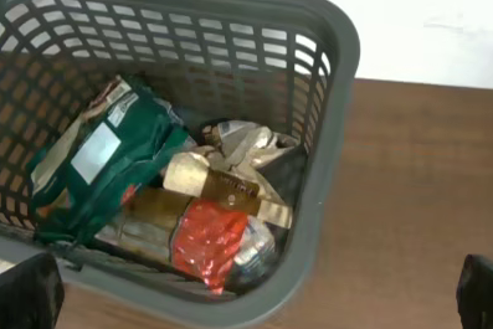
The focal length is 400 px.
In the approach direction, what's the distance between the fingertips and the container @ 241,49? 0.39 m
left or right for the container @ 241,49 Left
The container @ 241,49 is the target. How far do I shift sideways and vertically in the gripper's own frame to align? Left by 0.03 m and down by 0.04 m
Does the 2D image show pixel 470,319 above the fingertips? No
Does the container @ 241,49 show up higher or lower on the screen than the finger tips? Higher
